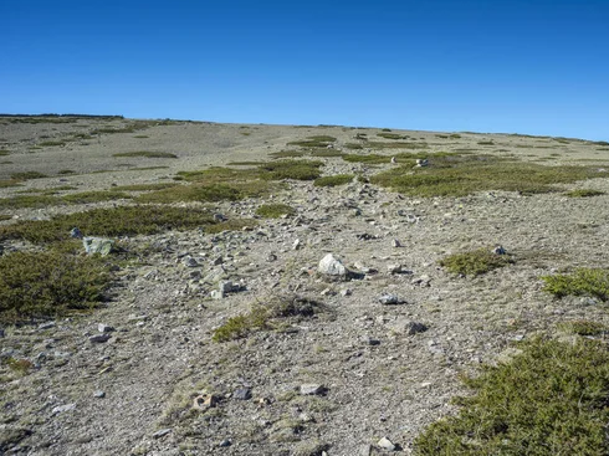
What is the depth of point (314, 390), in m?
5.791
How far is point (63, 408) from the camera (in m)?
5.652
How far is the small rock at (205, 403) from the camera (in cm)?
557.0
